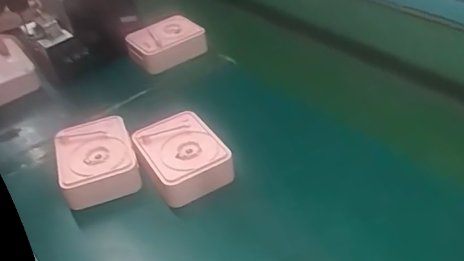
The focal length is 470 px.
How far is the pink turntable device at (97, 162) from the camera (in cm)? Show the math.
Endpoints: (83, 123), (106, 201)
Real size ≈ 11.0 cm
Size in the image = sqrt((106 - 83)^2 + (201 - 123)^2) = 81 px
Distance from the camera = focal length * real size / size in the image = 470 * 11.0 / 81 = 63.8 cm
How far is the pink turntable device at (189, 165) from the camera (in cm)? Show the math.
Endpoints: (164, 118), (202, 196)
Real size ≈ 11.5 cm
Size in the image = sqrt((202 - 164)^2 + (196 - 118)^2) = 87 px
Distance from the camera = focal length * real size / size in the image = 470 * 11.5 / 87 = 62.1 cm
